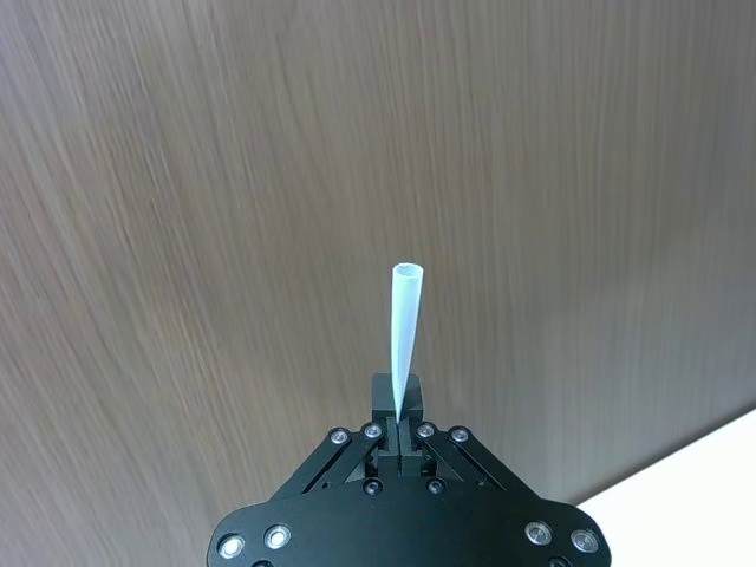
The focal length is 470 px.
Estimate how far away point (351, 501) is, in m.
0.135
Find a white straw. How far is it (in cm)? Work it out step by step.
Pixel: (408, 274)
Endpoints: (394, 396), (409, 264)
Apparent span = √((409 - 394)² + (396 - 264)²) = 133 px
Real span ≈ 4.9 cm
Distance from the camera = focal length · real span / apparent span = 470 · 4.9 / 133 = 17.3 cm
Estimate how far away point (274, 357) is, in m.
0.250
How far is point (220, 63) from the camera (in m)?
0.199
